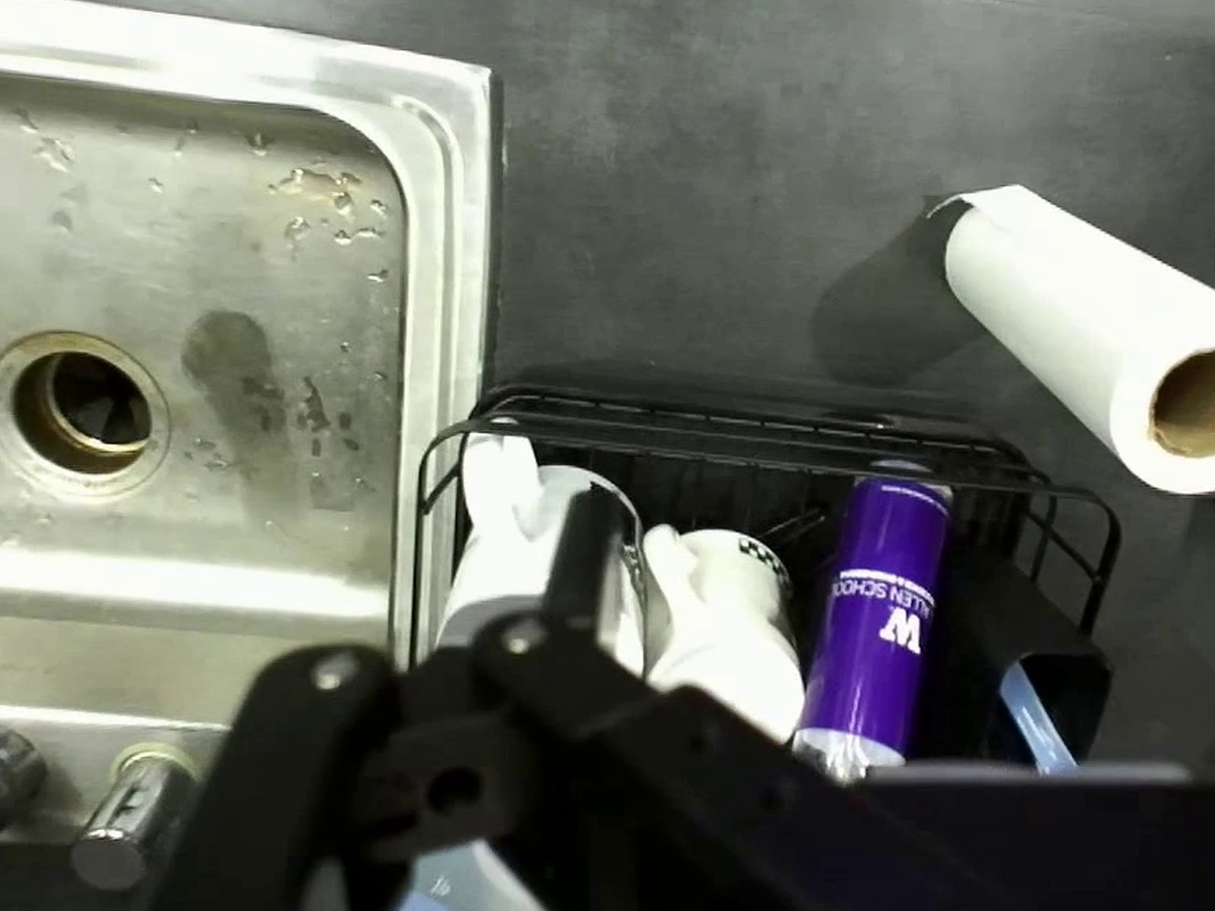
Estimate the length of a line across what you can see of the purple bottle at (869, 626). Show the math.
Actual span ≈ 4.6 cm
Endpoints: (822, 616), (928, 640)
Span in the image = sqrt((928 - 822)^2 + (640 - 616)^2) = 109 px
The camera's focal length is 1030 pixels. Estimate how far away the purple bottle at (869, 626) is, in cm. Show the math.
Distance from the camera = focal length * actual span / span in the image = 1030 * 4.6 / 109 = 43.5 cm
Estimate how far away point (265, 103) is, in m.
0.478
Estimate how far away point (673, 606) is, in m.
0.449
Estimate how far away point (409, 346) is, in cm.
52.2
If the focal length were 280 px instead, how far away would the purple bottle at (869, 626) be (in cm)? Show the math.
Distance from the camera = focal length * actual span / span in the image = 280 * 4.6 / 109 = 11.8 cm
